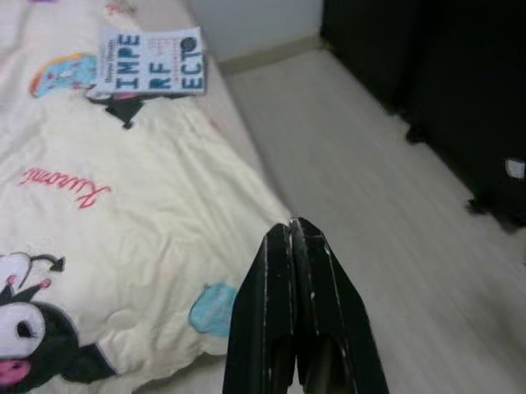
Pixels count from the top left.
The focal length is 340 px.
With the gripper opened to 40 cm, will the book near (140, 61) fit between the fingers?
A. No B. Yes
B.
